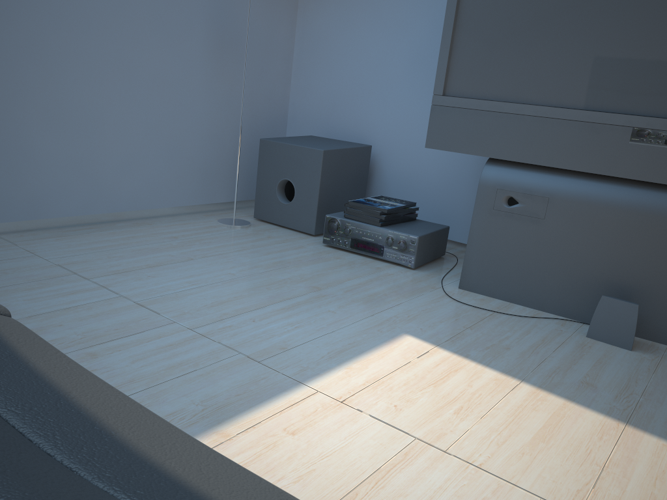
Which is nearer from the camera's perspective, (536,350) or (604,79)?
(536,350)

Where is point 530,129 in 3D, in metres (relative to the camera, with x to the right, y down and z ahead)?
(0.68, -0.42, 1.99)

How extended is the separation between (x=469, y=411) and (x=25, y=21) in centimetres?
201

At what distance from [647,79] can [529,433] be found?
123 cm

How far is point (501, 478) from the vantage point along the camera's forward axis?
41.5 inches

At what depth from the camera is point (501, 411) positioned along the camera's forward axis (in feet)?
4.26

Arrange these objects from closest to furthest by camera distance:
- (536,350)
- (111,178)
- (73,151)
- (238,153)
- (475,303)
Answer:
(536,350) < (475,303) < (73,151) < (111,178) < (238,153)

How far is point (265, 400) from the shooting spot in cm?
123

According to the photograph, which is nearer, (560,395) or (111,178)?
(560,395)

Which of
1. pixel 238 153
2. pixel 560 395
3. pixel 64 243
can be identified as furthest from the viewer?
pixel 238 153

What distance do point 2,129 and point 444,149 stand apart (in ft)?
5.34

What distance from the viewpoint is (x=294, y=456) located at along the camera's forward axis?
41.3 inches

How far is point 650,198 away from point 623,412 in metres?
0.79

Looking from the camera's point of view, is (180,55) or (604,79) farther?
(180,55)

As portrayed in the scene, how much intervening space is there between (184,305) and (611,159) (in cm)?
143

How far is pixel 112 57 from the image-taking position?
7.81 feet

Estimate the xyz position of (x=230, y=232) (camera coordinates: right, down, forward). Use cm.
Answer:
(-47, -8, 263)

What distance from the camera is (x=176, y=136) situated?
2.73m

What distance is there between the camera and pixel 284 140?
2.84 meters

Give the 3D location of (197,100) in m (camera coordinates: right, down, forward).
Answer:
(-0.65, -0.72, 2.78)

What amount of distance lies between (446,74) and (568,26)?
43cm

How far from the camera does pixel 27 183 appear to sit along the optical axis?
7.31 feet

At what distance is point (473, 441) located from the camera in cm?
117
